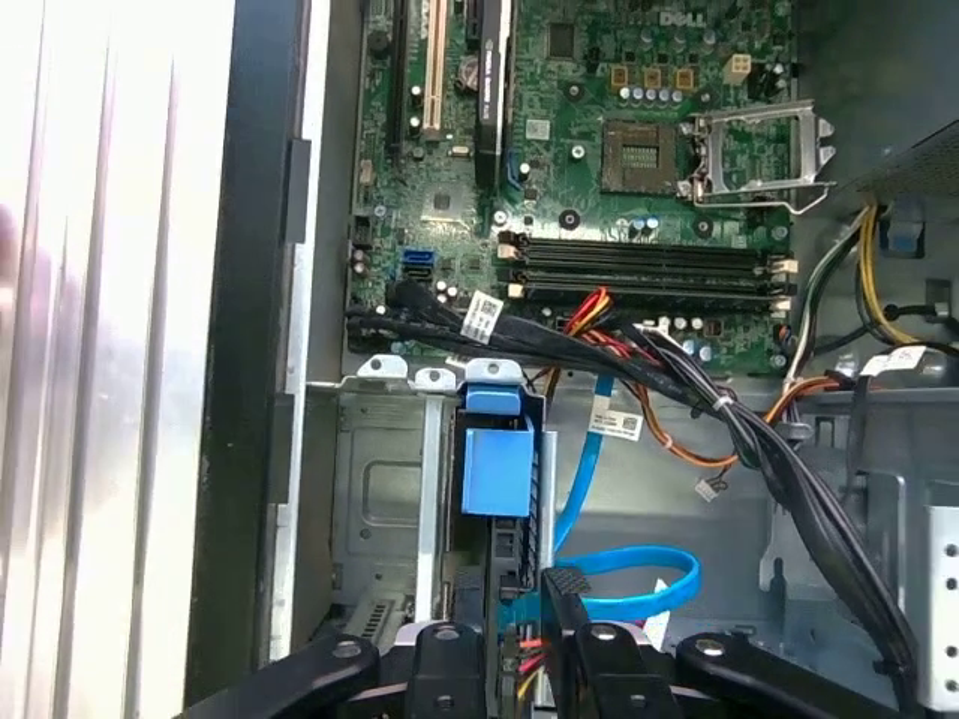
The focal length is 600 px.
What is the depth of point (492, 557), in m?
0.18
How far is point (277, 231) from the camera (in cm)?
16.9
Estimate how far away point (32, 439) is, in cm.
34.1
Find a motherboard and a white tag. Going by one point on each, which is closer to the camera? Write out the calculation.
Motherboard: pixel (544, 156), depth: about 33.4 cm
White tag: pixel (484, 310), depth: about 24.9 cm
Compare the depths: 24.9 < 33.4
Closer: white tag
